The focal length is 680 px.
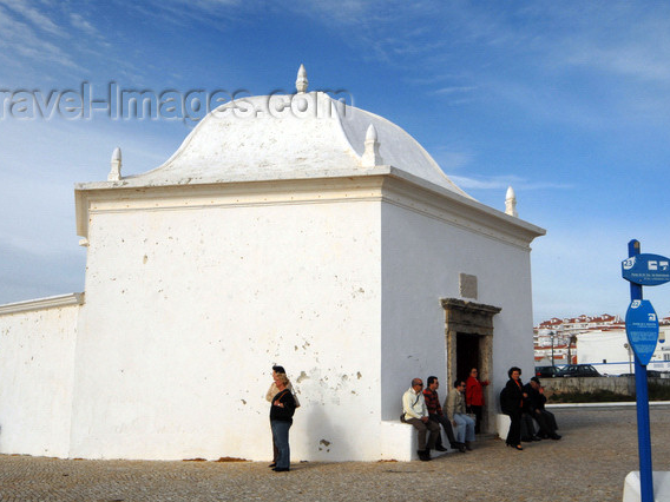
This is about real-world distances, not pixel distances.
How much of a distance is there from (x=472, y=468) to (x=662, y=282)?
4590mm

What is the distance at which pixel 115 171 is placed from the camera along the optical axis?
1145 centimetres

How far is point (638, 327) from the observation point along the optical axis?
4.75m

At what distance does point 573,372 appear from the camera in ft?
114

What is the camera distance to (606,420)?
15478 mm

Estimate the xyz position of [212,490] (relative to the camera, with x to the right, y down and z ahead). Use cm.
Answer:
(-133, 260, 727)

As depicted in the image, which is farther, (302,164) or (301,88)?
(301,88)

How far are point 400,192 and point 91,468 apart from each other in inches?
237

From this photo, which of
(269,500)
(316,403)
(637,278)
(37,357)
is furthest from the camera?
(37,357)

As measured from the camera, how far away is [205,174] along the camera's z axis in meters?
11.1

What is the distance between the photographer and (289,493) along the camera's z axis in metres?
7.12

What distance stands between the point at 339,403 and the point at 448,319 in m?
2.50

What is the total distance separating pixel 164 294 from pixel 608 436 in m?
7.92

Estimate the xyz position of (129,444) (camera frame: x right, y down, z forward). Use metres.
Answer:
(-3.16, 2.98, 10.27)

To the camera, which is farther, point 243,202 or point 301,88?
point 301,88

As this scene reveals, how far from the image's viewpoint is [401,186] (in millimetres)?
10479

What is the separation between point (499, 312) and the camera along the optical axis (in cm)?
1258

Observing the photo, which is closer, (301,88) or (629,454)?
(629,454)

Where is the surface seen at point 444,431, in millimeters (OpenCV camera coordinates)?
(1693, 2814, 10546)

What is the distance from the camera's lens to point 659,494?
15.5 ft

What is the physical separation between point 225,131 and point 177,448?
5.71 m

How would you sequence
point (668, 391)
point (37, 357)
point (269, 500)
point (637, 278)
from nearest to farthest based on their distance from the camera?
1. point (637, 278)
2. point (269, 500)
3. point (37, 357)
4. point (668, 391)

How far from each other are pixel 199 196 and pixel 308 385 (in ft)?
11.4
